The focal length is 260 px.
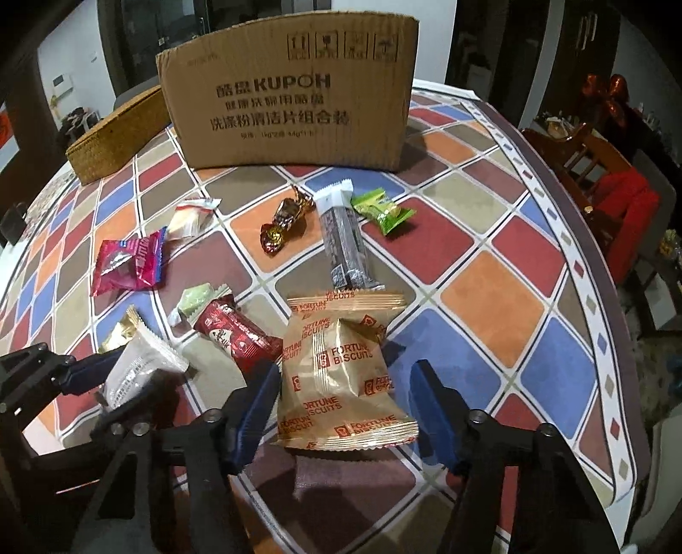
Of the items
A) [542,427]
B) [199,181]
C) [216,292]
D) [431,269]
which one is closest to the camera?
[542,427]

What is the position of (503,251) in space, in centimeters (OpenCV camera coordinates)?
(12.7, -3.4, 18.3)

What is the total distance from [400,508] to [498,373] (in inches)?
3.73

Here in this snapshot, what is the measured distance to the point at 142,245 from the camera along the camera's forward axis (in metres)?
0.16

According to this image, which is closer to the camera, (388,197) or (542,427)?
(542,427)

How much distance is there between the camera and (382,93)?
6.24 inches

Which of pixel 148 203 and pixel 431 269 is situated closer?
pixel 431 269

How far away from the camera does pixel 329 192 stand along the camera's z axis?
0.628 ft

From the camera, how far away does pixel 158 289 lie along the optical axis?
162 millimetres

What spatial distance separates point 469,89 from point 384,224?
3.62 m

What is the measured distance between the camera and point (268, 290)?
0.16 meters

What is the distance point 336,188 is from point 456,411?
17.2 centimetres

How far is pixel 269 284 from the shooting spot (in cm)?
16.5

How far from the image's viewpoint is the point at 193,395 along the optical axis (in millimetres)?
126

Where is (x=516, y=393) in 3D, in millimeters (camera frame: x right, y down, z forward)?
(104, 61, 126)

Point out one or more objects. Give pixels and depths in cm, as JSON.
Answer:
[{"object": "large cardboard box", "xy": [290, 107], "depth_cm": 17.6}]

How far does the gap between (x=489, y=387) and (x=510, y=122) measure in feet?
10.20

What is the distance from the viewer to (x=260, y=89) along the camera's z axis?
16.0 centimetres
